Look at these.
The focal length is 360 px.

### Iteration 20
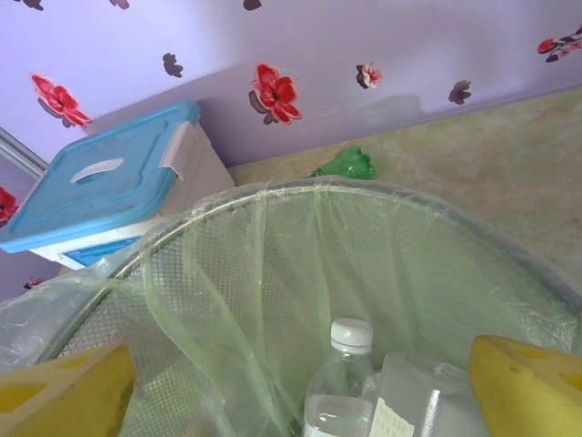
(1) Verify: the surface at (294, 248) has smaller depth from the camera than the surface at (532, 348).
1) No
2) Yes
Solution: 1
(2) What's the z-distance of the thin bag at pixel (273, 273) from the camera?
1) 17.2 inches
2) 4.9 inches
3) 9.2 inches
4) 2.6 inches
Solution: 3
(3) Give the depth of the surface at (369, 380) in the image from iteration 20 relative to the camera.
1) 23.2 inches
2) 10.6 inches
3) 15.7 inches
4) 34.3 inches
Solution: 2

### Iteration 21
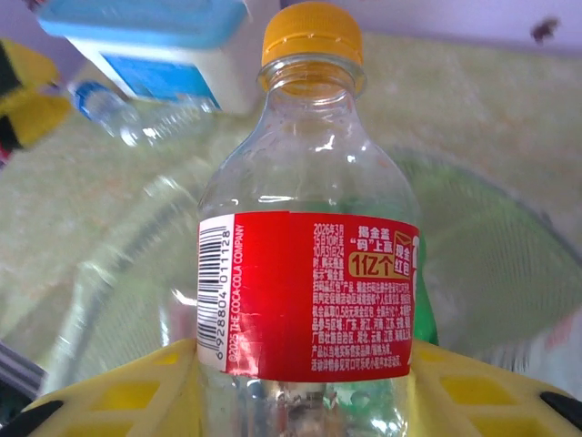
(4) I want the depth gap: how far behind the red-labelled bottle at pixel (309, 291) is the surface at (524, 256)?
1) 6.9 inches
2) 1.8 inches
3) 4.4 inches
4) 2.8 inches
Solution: 3
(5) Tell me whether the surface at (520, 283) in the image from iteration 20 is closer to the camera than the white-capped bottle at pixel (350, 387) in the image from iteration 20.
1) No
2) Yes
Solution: 2
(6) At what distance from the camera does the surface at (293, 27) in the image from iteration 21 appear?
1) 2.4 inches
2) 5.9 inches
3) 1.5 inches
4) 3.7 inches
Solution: 4
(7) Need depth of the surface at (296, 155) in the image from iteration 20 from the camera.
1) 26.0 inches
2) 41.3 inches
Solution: 1
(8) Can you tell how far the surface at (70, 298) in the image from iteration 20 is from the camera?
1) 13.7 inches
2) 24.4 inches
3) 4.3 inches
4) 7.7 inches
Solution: 4
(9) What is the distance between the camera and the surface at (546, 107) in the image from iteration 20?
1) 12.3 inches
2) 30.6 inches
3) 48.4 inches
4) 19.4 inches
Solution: 4
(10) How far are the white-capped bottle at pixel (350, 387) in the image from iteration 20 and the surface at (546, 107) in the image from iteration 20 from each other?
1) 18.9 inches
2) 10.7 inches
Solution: 1
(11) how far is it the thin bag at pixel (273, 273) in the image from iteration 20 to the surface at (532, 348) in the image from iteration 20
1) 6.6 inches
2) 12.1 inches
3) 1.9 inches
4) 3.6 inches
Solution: 1
